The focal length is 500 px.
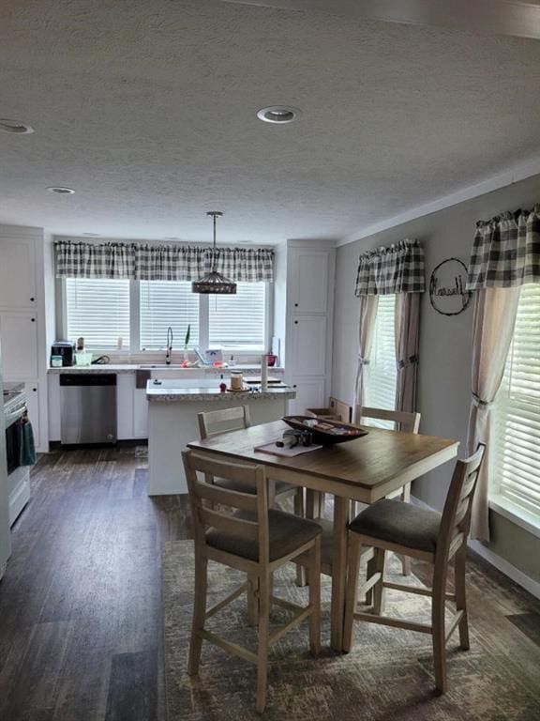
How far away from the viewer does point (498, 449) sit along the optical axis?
3244mm

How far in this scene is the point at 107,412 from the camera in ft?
18.8

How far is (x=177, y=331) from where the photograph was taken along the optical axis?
6438 mm

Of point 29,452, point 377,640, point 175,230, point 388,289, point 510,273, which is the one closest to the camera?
point 377,640

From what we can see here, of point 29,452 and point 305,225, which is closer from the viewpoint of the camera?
point 29,452

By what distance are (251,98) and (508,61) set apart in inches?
38.0

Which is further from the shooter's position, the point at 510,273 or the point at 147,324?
the point at 147,324

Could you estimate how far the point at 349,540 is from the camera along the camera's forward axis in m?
2.29

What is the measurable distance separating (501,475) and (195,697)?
7.39 feet

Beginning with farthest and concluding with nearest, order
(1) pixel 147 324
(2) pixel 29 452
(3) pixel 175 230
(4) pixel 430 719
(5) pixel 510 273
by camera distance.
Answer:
(1) pixel 147 324, (3) pixel 175 230, (2) pixel 29 452, (5) pixel 510 273, (4) pixel 430 719

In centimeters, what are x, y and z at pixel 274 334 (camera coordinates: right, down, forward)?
(6, -35, 667)

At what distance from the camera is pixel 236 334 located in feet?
21.7

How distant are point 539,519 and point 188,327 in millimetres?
4607

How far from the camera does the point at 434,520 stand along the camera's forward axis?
2.30 meters

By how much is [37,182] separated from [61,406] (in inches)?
113

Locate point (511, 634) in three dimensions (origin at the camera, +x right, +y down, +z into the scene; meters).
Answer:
(1.21, 1.37, 2.50)

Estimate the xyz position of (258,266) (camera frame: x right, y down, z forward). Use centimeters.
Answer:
(-15, -122, 644)

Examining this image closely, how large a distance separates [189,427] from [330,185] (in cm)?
229

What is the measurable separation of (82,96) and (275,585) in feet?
8.84

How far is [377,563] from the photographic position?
2.63m

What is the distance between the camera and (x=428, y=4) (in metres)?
1.23

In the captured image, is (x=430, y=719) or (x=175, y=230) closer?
(x=430, y=719)

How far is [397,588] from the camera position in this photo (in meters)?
2.41
